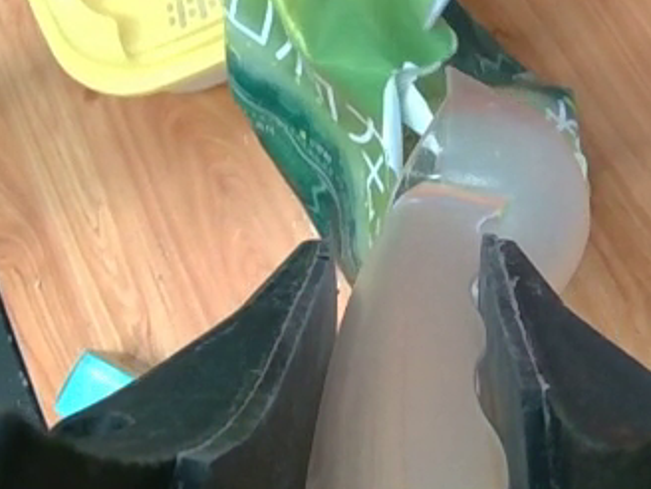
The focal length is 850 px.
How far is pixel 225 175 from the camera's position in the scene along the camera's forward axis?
56.7 cm

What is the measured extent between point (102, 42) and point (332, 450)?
42.3 cm

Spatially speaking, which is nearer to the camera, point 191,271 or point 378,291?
point 378,291

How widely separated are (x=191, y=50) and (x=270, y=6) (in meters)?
0.145

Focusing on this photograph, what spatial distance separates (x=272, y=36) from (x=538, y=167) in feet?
0.676

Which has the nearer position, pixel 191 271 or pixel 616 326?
pixel 616 326

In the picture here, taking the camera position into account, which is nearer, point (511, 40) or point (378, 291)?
point (378, 291)

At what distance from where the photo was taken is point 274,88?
1.308ft

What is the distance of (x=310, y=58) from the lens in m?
0.332

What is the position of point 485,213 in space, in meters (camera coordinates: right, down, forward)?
(0.032, -0.006, 0.169)

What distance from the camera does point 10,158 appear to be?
62.0 centimetres

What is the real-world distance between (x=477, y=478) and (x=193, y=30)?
0.413 metres

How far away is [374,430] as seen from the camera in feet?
0.389

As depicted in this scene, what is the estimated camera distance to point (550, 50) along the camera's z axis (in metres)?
0.513

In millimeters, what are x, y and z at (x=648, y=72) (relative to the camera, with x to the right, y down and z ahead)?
(195, -103, 492)

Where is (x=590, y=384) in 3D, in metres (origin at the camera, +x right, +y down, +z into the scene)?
(0.026, 0.014, 0.084)

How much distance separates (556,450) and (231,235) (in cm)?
50.2

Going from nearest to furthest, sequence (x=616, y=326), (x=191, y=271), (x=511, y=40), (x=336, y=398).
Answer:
1. (x=336, y=398)
2. (x=616, y=326)
3. (x=511, y=40)
4. (x=191, y=271)

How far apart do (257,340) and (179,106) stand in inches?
19.85

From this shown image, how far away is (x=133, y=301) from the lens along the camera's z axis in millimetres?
571

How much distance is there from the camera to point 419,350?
131 millimetres

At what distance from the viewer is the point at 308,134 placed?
408 millimetres

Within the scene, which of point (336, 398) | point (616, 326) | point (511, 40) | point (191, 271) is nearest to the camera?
point (336, 398)
